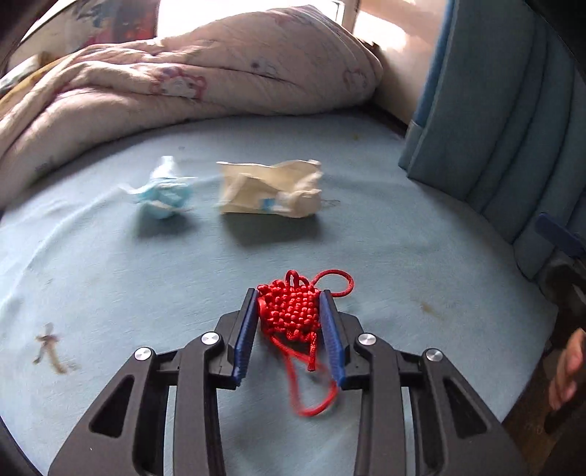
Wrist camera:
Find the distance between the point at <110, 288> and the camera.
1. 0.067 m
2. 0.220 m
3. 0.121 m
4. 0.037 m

3

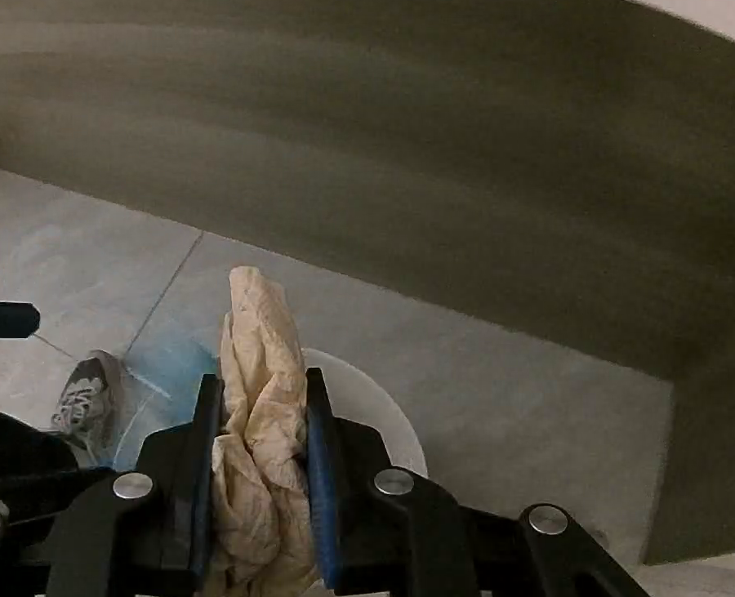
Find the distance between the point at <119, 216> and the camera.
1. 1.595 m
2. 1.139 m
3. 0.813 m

3

